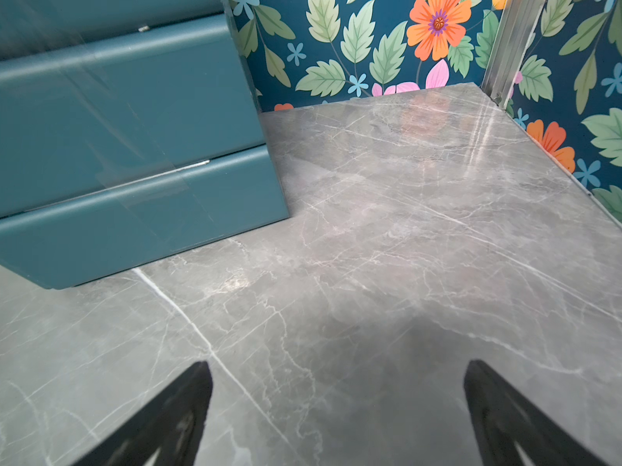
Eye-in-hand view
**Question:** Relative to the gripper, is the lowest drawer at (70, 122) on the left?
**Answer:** Yes.

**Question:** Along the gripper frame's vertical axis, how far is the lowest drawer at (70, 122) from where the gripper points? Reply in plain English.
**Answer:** In the tool frame, the vertical correction needed to align with the lowest drawer at (70, 122) is 0.072 m up.

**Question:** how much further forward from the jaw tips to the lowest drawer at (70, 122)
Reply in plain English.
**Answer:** For the fingertips to be even with the lowest drawer at (70, 122), the arm must advance 0.095 m.

